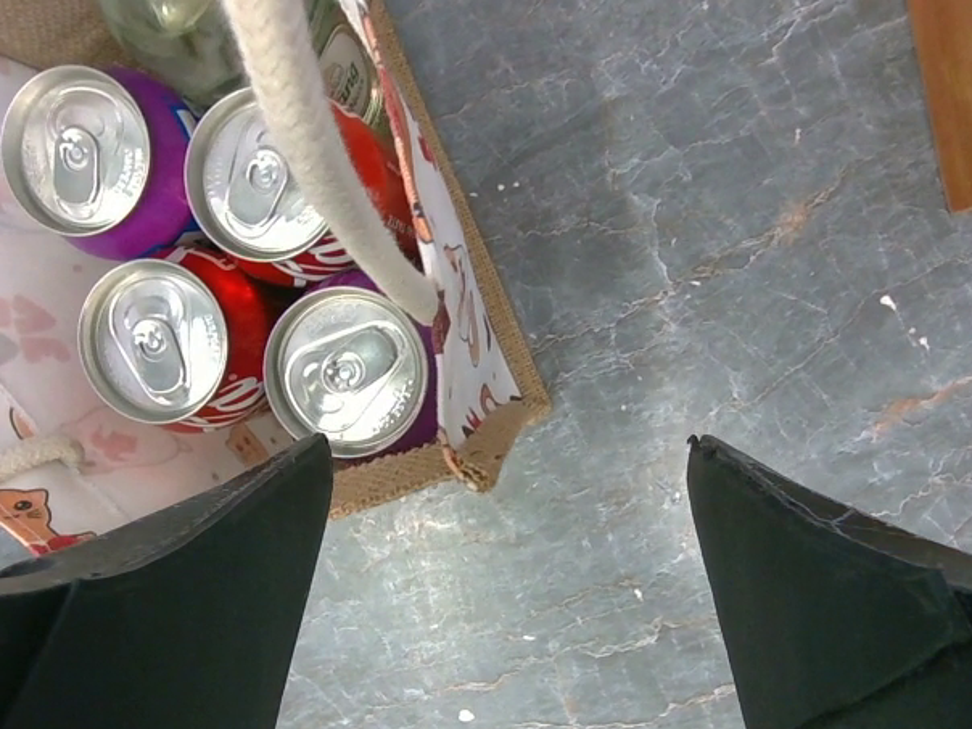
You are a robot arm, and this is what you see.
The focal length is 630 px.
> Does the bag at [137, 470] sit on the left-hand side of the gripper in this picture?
Yes.
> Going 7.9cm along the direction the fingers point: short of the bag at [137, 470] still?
No.
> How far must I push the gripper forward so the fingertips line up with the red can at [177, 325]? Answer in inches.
2.5in.
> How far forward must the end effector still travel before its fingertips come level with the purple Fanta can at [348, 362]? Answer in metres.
0.049m.
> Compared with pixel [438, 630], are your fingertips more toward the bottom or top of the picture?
Top.
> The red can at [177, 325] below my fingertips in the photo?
No.
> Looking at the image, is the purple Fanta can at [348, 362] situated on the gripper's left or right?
Left.
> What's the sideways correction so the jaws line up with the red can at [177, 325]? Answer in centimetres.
10.7cm to the left.
